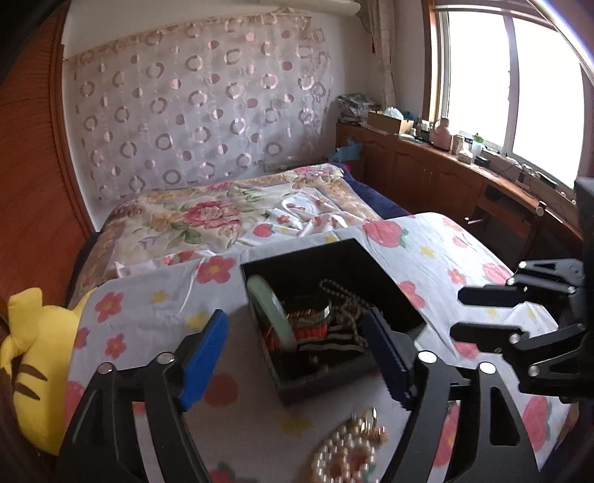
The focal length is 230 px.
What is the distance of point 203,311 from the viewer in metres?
0.238

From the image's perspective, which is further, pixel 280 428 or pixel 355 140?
pixel 355 140

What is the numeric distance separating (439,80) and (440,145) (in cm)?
68.1

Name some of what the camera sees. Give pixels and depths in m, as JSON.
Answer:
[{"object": "black jewelry box", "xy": [334, 297], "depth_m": 0.248}, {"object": "flowered cloth", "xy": [149, 320], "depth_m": 0.222}]

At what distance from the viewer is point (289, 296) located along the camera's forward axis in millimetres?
247

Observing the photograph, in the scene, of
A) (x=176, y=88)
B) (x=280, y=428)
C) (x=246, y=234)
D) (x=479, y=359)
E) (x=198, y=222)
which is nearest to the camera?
(x=280, y=428)

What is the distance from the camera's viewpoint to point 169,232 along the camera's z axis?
847mm

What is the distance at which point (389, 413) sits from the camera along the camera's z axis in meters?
0.149

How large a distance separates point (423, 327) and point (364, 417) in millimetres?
90

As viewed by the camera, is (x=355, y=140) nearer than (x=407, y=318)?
No

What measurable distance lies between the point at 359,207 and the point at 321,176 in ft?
1.200

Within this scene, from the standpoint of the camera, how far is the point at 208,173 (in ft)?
5.935

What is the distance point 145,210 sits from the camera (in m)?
0.938

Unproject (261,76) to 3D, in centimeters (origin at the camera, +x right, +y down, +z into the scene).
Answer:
(-29.0, -145.7, 146.3)

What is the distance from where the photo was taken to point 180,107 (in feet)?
4.508

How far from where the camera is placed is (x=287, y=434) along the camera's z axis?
0.140 m

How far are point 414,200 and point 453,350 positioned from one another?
150.7cm

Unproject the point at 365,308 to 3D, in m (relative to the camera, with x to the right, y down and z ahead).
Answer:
(0.070, 0.056, 0.222)
